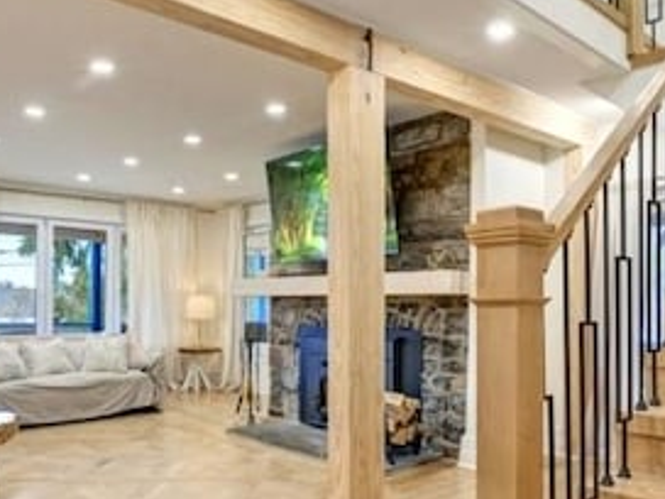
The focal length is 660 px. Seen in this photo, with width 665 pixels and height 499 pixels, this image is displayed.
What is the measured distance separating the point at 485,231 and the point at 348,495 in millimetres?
1965

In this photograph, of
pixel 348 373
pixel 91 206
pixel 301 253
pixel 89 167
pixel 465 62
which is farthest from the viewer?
pixel 91 206

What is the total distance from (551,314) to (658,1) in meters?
2.31

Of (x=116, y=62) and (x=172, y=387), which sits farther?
(x=172, y=387)

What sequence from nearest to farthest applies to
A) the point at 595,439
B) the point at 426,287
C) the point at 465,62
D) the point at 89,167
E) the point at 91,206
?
the point at 595,439, the point at 465,62, the point at 426,287, the point at 89,167, the point at 91,206

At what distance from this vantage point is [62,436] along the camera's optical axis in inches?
232

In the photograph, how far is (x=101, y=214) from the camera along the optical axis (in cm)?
883

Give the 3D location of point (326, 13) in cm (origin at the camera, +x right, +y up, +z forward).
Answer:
(-1, 109, 321)

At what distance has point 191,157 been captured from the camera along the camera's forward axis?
6.72 metres

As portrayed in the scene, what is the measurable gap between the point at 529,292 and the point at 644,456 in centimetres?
84

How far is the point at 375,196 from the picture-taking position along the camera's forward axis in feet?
10.9

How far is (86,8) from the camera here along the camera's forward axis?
3.45 meters

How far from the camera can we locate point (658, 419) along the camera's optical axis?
1.92 metres

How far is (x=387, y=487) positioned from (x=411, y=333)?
144 centimetres

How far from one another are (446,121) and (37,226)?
5.62m

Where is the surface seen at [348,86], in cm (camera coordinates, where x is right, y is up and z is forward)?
(10, 78, 332)

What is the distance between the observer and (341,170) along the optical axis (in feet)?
10.8

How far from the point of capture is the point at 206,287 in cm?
948

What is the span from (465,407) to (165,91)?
9.97ft

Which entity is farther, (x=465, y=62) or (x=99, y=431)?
(x=99, y=431)

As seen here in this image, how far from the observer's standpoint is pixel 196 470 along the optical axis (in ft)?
15.0

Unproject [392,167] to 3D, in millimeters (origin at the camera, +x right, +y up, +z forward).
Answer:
(511, 637, 5365)

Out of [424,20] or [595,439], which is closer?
[595,439]
